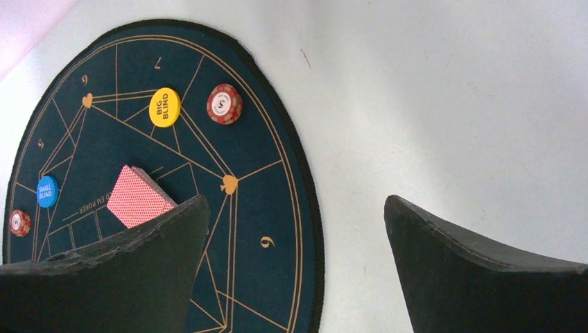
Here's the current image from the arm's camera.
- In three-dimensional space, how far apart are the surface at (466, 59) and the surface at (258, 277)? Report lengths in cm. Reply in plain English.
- Roughly 28.1cm.
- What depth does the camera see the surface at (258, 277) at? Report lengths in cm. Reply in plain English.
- 31.0cm from the camera.
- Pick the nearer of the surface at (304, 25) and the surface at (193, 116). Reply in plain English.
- That would be the surface at (304, 25).
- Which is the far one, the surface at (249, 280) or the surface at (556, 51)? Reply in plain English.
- The surface at (249, 280) is deeper.
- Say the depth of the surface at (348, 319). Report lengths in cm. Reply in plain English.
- 27.5cm, roughly.
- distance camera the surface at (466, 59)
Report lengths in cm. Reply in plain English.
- It's about 24.9cm away.
